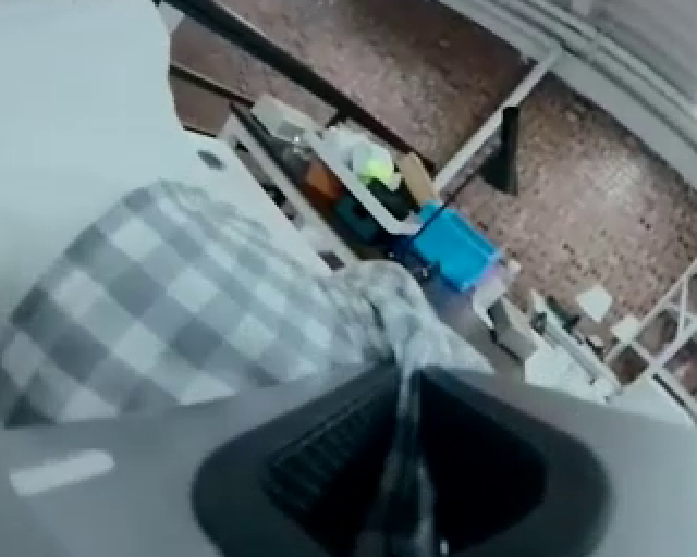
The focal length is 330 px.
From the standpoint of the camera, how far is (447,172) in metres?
2.623

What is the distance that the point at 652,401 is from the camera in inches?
22.18

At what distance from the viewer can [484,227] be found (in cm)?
264.7

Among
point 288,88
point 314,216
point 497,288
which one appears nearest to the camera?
point 314,216

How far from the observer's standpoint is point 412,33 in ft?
8.997

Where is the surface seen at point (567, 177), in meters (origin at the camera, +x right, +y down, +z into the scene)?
(1.806, -0.790, 2.253)

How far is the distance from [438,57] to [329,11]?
164.2 centimetres

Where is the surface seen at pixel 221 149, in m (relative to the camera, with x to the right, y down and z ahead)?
(-0.281, -0.265, 0.662)

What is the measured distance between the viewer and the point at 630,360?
213.2 centimetres

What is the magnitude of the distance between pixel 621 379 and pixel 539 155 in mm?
2053

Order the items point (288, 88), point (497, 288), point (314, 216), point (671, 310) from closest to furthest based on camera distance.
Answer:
point (314, 216), point (497, 288), point (671, 310), point (288, 88)

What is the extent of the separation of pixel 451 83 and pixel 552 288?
82.79 inches

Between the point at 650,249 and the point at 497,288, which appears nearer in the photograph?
the point at 497,288

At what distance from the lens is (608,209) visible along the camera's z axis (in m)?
2.126

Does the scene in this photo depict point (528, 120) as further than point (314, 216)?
Yes

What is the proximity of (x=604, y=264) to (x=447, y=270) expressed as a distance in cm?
210.4

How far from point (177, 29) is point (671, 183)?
7.426 metres

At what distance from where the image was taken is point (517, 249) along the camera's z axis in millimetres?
2537

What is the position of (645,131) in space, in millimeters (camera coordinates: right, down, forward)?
(2427, -1118, 1840)

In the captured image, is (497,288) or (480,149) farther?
(480,149)

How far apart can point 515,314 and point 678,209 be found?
7.722 feet

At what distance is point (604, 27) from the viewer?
5.636ft

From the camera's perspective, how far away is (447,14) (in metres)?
2.538
